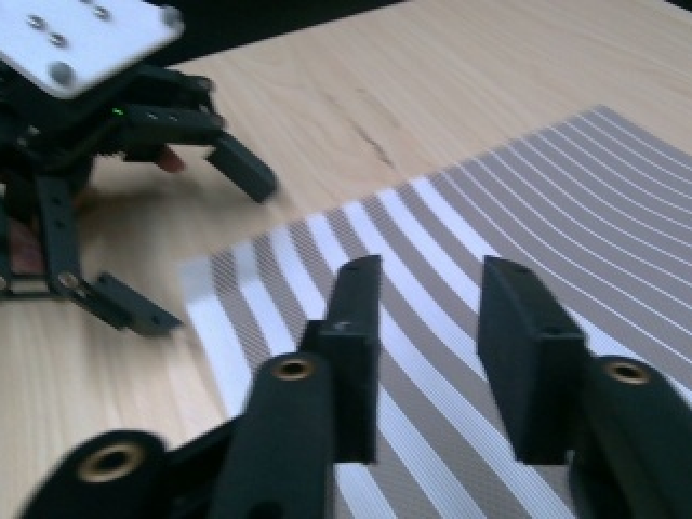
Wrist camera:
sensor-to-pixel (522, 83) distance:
342 millimeters.
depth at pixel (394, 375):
206 millimeters.
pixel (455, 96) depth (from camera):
338 millimeters.
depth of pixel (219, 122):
259 millimeters.
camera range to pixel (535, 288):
85 millimeters.
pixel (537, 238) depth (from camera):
246 millimeters.
